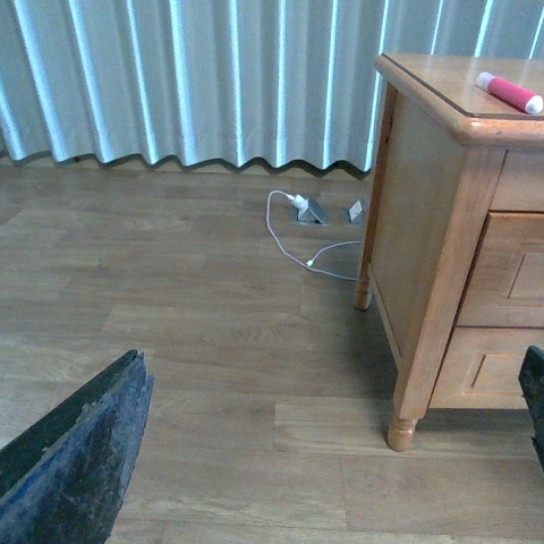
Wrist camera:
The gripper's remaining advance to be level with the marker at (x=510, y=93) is 387 mm.
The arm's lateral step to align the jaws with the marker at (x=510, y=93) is 210 mm right.
